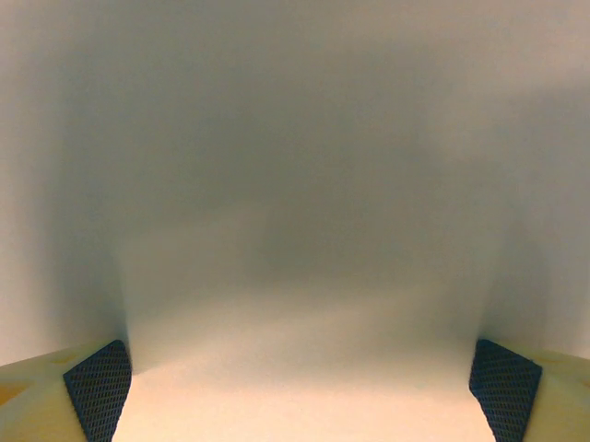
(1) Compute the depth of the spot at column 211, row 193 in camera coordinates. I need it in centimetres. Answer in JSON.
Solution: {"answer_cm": 8}
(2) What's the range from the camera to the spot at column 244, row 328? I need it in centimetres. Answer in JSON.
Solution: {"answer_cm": 9}
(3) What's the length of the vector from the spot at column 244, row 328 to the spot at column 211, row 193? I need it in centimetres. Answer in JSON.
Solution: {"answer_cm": 4}
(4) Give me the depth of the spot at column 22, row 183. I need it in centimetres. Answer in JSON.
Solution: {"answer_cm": 8}
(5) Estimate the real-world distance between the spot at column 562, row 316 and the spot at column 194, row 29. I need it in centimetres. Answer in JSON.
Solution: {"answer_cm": 11}
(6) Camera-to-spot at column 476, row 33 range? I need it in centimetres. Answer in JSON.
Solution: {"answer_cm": 7}
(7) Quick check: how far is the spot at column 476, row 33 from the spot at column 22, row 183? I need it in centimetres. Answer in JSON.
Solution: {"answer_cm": 11}
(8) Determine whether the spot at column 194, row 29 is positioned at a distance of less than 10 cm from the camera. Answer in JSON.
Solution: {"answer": true}
